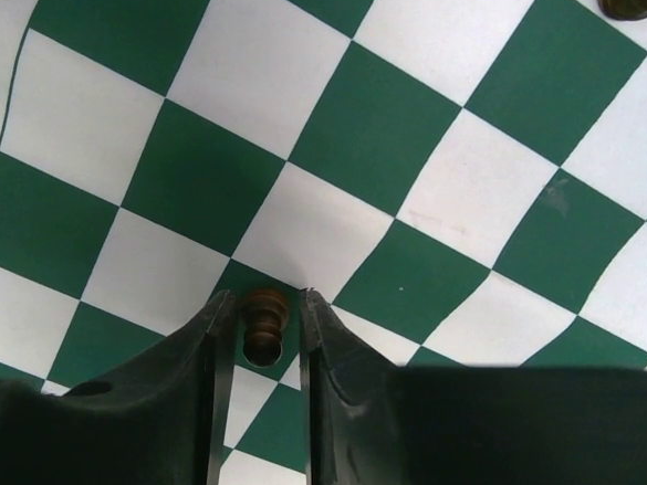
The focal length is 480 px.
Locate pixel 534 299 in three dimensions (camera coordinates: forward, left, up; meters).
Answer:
(0.167, -0.071, -0.019)

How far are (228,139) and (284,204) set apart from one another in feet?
0.083

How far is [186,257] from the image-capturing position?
0.149 m

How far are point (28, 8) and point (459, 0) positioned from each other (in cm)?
11.1

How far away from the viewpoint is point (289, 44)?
0.416ft

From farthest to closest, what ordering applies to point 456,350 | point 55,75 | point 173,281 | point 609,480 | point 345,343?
point 456,350
point 173,281
point 55,75
point 345,343
point 609,480

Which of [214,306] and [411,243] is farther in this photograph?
[411,243]

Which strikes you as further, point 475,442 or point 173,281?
point 173,281

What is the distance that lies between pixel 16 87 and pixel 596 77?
16.0cm

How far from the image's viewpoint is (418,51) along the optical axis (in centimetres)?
13.1

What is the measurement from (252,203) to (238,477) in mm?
117

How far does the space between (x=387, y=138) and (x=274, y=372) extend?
0.295ft

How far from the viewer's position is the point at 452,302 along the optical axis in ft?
0.539

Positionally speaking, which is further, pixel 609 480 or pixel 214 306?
pixel 214 306

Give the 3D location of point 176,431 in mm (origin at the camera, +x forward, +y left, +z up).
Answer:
(71, 22, -29)

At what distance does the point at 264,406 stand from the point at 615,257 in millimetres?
131

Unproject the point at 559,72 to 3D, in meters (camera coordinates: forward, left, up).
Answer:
(0.137, -0.065, 0.047)

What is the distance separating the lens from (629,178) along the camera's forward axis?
152mm

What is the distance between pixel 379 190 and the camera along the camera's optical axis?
14.6 centimetres

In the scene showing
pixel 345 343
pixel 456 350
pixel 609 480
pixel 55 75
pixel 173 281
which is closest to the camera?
pixel 609 480

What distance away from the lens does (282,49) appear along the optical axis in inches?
5.01

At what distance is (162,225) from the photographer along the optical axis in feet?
0.471

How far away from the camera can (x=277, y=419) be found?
179 mm
